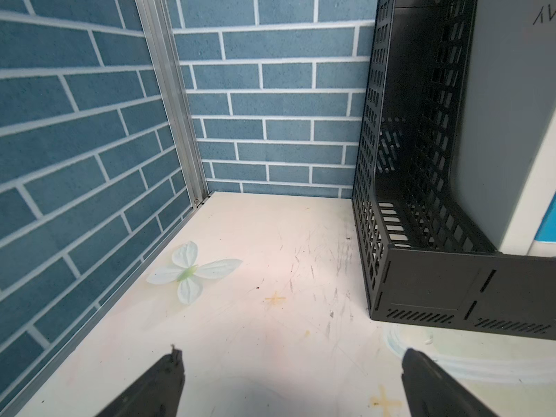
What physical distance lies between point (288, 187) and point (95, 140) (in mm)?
310

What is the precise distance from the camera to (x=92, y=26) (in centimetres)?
31.8

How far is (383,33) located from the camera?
0.265 meters

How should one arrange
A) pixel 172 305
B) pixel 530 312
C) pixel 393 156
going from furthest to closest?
pixel 393 156 → pixel 172 305 → pixel 530 312

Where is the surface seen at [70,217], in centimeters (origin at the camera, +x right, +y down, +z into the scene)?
(-24.4, 1.0, 29.5)

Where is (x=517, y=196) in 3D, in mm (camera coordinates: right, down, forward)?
(175, -8, 159)

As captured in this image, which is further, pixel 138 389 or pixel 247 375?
pixel 247 375

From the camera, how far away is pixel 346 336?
0.725 ft

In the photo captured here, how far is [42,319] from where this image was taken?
10.54 inches

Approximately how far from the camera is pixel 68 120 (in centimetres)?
29.1

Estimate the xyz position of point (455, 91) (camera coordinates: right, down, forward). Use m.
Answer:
(0.206, -0.126, 0.262)

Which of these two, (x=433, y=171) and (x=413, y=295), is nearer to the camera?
(x=413, y=295)

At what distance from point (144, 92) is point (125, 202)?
0.170 m

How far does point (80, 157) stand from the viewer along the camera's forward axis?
30.5cm

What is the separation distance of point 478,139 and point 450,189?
0.216 ft

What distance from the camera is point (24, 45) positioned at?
0.252 metres

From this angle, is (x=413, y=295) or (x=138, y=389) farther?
(x=413, y=295)

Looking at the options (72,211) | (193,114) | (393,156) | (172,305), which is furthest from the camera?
(193,114)

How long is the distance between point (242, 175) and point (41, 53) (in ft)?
1.010

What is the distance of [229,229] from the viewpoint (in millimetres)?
384

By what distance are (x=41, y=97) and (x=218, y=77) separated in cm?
24.1

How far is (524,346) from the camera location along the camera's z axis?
0.648 ft

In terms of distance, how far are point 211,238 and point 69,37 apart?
27.6 cm
